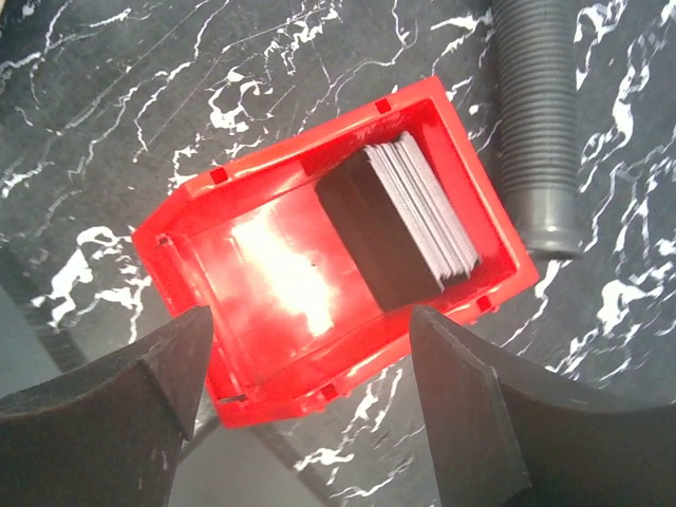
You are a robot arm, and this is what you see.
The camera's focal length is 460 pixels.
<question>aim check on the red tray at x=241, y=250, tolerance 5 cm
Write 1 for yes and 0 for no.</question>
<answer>0</answer>
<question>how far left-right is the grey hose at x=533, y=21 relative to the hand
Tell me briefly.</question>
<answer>Probably 14.5 cm right.</answer>
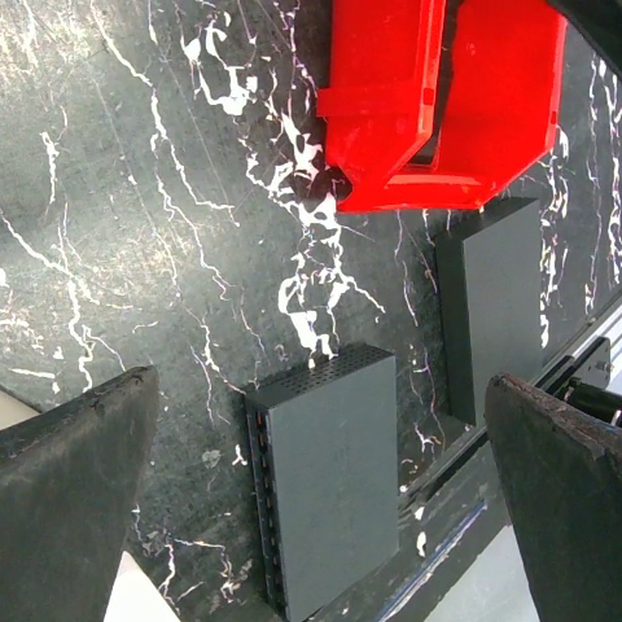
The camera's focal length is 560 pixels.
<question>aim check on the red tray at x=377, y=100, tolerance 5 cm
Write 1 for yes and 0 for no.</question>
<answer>1</answer>
